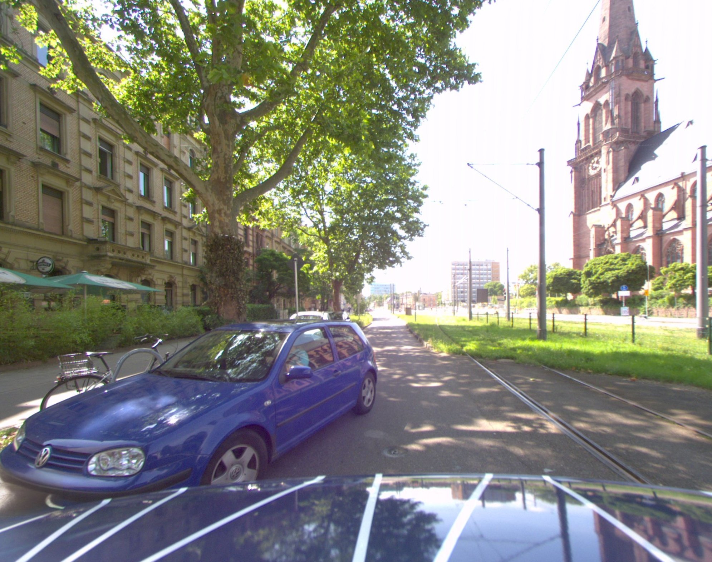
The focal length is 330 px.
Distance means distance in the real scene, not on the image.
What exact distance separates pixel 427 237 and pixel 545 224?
1274cm

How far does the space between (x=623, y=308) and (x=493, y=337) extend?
96.6 feet

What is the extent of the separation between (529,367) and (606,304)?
4449 centimetres

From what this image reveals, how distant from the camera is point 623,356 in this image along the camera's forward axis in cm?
830

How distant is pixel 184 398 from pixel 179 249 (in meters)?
26.4

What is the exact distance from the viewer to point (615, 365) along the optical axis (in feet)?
24.1

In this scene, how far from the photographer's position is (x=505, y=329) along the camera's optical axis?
19558 millimetres

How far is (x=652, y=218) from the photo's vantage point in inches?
1818

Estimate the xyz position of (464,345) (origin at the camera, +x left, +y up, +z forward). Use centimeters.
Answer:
(-430, -257, 1232)

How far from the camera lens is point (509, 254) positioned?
31307mm

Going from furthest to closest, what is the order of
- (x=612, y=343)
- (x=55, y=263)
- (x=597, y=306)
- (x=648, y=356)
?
(x=597, y=306)
(x=55, y=263)
(x=612, y=343)
(x=648, y=356)

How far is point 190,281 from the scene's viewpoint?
27252 mm

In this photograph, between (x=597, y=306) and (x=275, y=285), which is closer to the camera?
(x=275, y=285)

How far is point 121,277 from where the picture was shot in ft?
66.9

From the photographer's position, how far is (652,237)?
45.8 metres

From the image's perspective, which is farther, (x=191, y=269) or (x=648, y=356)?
(x=191, y=269)

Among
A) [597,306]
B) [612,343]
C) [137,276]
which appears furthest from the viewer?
[597,306]

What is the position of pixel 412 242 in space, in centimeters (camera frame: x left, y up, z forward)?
(-501, 324, 2844)

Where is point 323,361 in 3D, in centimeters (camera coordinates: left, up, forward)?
(40, -104, 413)

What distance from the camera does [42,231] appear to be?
16102 millimetres

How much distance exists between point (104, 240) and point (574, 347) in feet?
74.1

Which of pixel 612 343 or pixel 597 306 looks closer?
pixel 612 343

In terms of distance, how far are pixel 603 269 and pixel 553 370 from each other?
42.1 m
